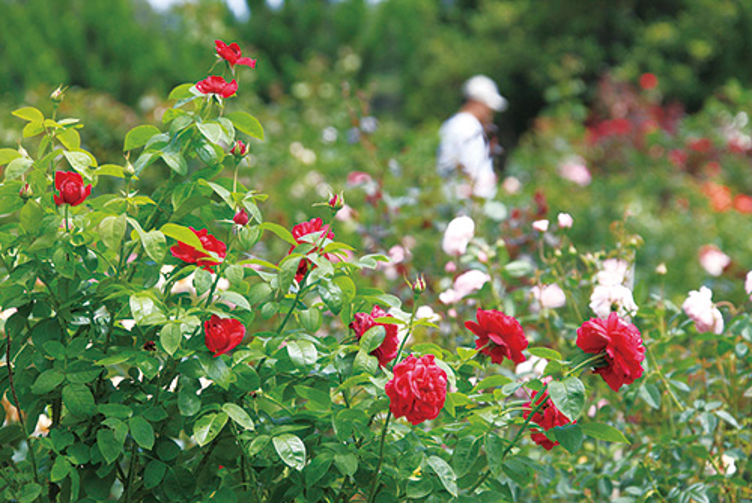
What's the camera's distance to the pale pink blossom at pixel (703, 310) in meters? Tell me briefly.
1.62 metres.
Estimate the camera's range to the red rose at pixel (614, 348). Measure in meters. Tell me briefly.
The red rose at pixel (614, 348) sits about 1.26 metres away.
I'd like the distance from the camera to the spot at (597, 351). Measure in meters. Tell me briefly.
1.28 metres, roughly.
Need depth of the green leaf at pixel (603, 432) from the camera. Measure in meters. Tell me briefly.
It's about 1.31 metres away.
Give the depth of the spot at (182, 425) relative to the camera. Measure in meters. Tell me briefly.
The depth is 1.34 metres.
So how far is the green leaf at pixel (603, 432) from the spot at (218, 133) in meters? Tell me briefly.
I get 0.57 metres.
